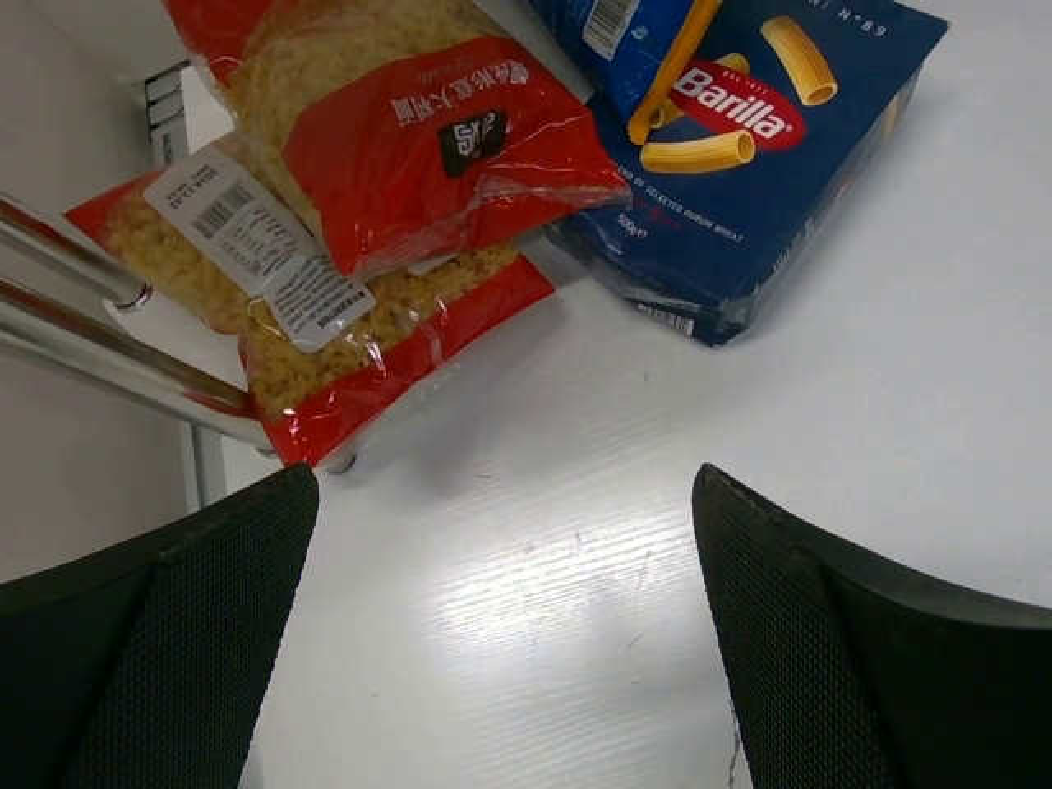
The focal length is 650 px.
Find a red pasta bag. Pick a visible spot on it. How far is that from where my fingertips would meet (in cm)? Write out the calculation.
Where the fingertips would meet: at (499, 473), depth ≈ 14.9 cm
Red pasta bag: at (418, 138), depth ≈ 29.5 cm
Forward = object depth - fingertip depth = 29.5 - 14.9 = 14.6 cm
Right of the fingertips ≈ -4.3 cm
Down from the fingertips ≈ -13.7 cm
Distance = √(forward² + right² + down²) = √(14.6² + (-4.3)² + (-13.7)²) = 20.5 cm
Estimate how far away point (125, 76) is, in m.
0.586
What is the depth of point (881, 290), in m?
0.372
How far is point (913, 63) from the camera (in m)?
0.335
